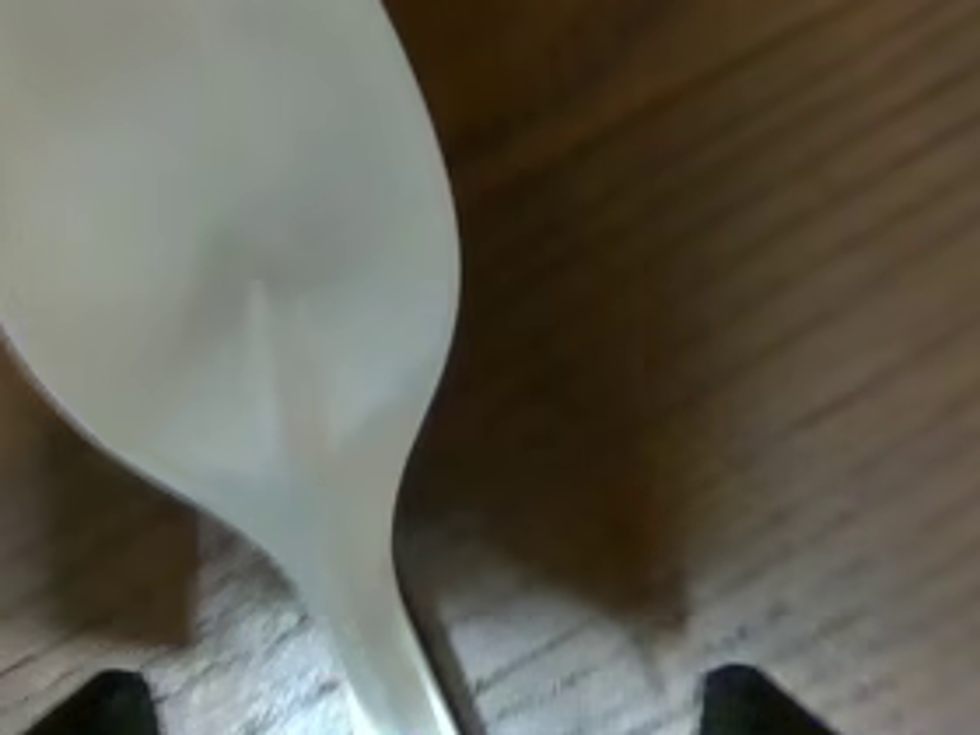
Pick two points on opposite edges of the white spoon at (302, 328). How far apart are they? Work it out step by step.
Real size: about 3.3 cm
Edges: (83, 426), (457, 260)
Size in the image = sqrt((457 - 83)^2 + (426 - 260)^2) = 409 px
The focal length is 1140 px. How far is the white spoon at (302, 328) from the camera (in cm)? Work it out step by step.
Distance = focal length * real size / size in the image = 1140 * 3.3 / 409 = 9.2 cm
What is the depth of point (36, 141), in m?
0.087
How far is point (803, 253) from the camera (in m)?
0.097
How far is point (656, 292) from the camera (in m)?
0.098
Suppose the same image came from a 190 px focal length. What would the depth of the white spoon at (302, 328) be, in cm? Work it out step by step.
Distance = focal length * real size / size in the image = 190 * 3.3 / 409 = 1.5 cm
